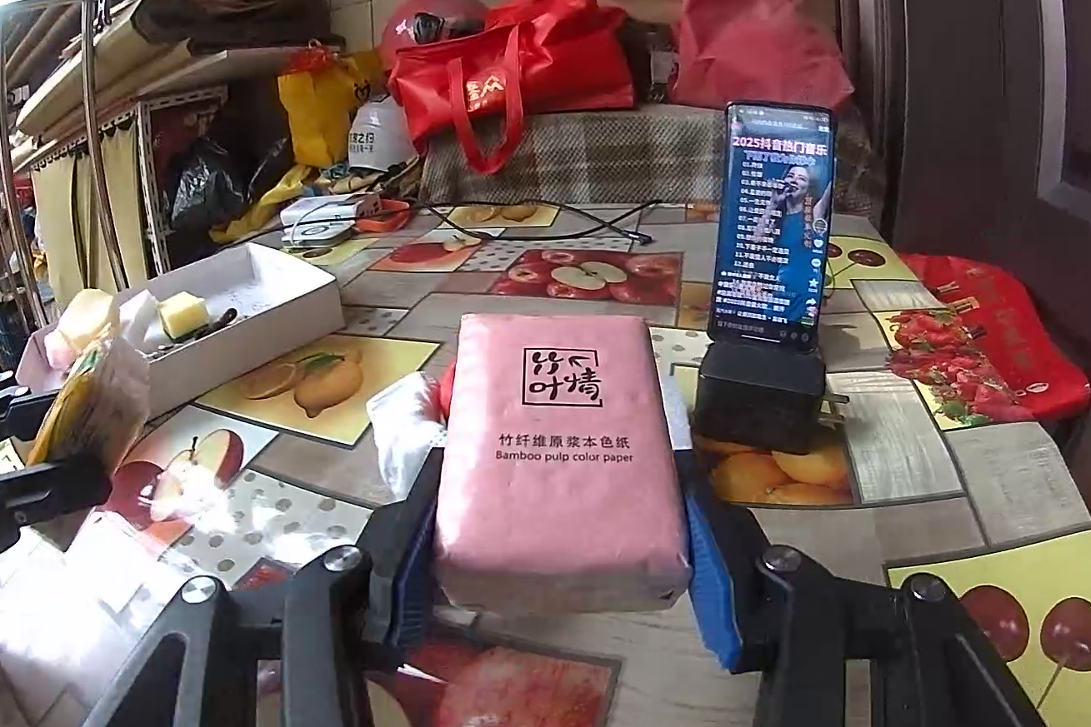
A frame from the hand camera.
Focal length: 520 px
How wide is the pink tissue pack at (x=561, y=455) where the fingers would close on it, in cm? To grasp the pink tissue pack at (x=561, y=455), the gripper must open about 4.8 cm.
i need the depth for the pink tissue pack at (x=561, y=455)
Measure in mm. The range from the camera to the pink tissue pack at (x=561, y=455) is 101 mm.
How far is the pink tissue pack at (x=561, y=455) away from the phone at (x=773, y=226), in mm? Measured point to point, the pink tissue pack at (x=561, y=455) and the phone at (x=773, y=226) are 256 mm apart.
